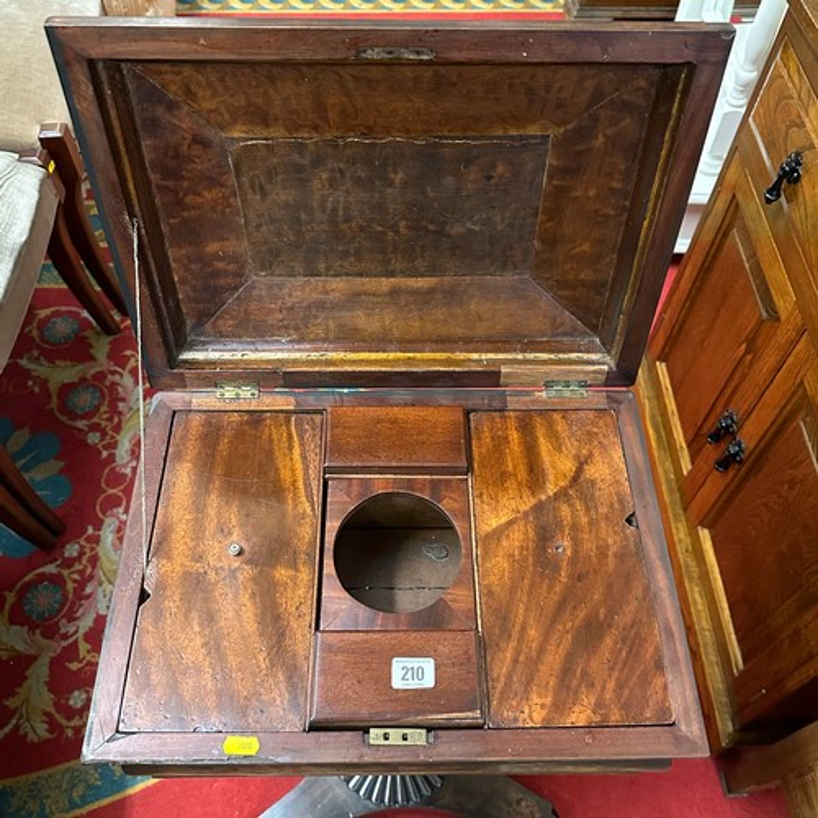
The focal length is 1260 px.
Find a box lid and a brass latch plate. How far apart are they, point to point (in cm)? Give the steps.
Box lid: pixel (391, 190), depth ≈ 98.2 cm
Brass latch plate: pixel (398, 737), depth ≈ 92.4 cm
Offset in the image plane ≈ 41.1 cm
Depth offset = 98.2 - 92.4 = 5.8 cm
Total distance = sqrt(offset in the image plane^2 + depth offset^2) = sqrt(41.1^2 + 5.8^2) = 41.5 cm
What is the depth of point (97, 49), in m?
0.868
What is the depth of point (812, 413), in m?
1.152
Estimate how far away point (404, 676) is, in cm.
94.6
